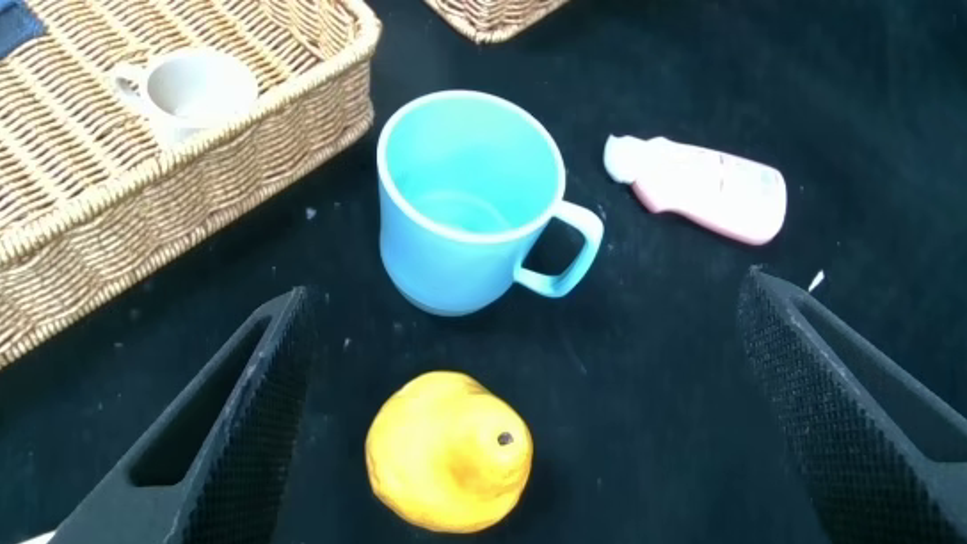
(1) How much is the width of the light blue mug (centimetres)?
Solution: 7.9
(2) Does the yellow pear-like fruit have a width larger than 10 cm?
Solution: No.
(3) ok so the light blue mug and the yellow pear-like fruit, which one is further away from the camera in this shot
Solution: light blue mug
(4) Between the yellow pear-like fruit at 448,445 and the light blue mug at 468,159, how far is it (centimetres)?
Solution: 14.6
